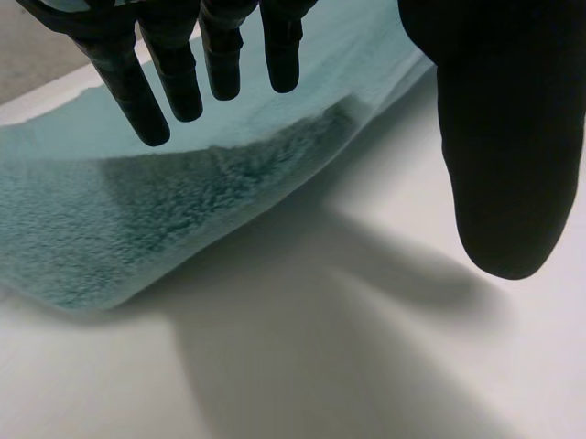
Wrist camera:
What's the depth of pixel (x=55, y=35) in this frame? No need to be exact. Write numbers in words. -> fifty-nine centimetres
How far is pixel (x=44, y=29) from where the picture was taken? No need to be exact. Write numbers in words. -> fifty-eight centimetres
For this image, determine the depth of pixel (x=52, y=34). No need to be exact. Write numbers in words. -> fifty-eight centimetres
Need depth of pixel (x=31, y=70) from the camera. No need to be exact. Write numbers in words. -> fifty-nine centimetres
What distance is pixel (x=87, y=70) from the camera at? No need to be exact. Write numbers in words. -> fifty-nine centimetres
I'd like the distance from the camera to pixel (x=71, y=92). No need to be exact. Write numbers in words. -> fifty-two centimetres
What is the direct line distance between pixel (x=52, y=34) and pixel (x=44, y=29)? No need to be exact. Write numbers in words. -> one centimetre
need distance pixel (x=31, y=70) to pixel (x=55, y=35)
No need to be exact. Write numbers in words. -> seven centimetres
